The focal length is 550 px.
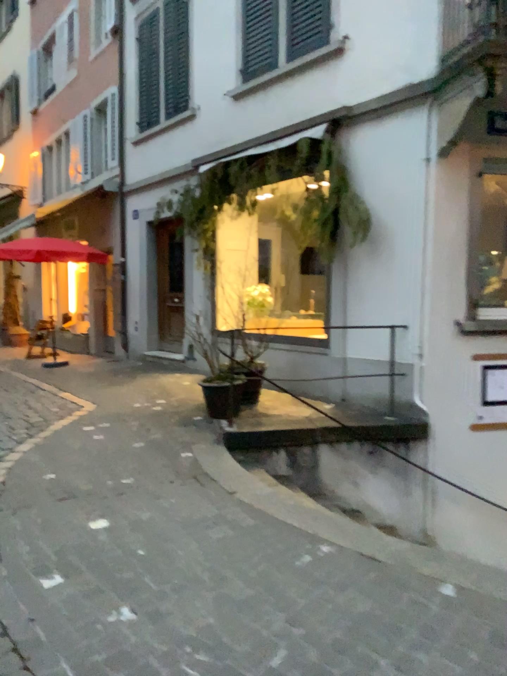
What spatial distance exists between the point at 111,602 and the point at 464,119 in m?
4.26

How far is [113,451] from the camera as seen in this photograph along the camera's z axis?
15.2 feet

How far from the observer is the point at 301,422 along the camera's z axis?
4902mm

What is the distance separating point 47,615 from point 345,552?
1423 millimetres

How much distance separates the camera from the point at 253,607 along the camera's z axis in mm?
2312

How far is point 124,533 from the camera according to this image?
305 centimetres

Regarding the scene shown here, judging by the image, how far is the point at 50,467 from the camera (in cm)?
422

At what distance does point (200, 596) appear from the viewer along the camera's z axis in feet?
7.86

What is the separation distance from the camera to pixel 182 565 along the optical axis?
105 inches

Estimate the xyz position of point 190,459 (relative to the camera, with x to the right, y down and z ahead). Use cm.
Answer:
(-50, 104, 444)

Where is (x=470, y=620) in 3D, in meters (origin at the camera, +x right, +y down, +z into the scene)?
(0.87, 1.15, 2.20)

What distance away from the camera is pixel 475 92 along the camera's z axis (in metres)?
4.39

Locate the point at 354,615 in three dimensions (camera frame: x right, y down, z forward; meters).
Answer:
(0.41, 1.16, 2.24)

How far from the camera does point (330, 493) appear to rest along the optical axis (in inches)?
166

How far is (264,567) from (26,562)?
1.19 metres
